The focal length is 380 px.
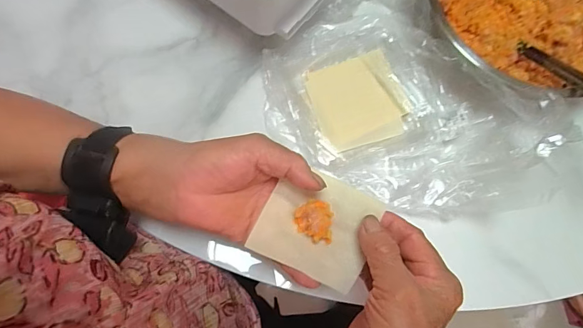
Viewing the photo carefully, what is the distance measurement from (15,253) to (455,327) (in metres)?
1.190

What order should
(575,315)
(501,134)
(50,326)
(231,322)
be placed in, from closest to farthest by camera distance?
(50,326) → (231,322) → (501,134) → (575,315)

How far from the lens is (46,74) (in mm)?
385

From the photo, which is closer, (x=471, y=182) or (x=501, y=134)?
(x=471, y=182)

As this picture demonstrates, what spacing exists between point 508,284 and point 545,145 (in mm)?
160

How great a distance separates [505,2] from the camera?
17.21 inches

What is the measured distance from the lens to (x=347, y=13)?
1.409ft

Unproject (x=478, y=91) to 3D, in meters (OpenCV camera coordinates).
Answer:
(0.199, -0.077, 0.404)

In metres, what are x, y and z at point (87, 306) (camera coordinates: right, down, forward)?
(-0.107, 0.075, 0.200)

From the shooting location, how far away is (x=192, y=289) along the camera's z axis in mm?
292

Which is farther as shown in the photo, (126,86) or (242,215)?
(126,86)

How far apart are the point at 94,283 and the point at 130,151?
0.320 feet

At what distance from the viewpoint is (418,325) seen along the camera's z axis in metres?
0.224

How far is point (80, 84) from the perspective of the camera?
15.26 inches

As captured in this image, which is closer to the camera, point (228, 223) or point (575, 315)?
point (228, 223)

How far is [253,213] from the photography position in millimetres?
293

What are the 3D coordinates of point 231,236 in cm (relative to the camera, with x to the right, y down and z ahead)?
(-4.5, 5.4, 28.6)

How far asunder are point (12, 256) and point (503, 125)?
42.3cm

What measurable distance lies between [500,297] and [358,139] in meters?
0.202

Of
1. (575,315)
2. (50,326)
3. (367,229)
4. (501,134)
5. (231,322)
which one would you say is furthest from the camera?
(575,315)

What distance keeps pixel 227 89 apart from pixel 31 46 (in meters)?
0.210

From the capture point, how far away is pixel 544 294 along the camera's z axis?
1.193 ft

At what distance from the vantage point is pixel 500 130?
39.1 centimetres
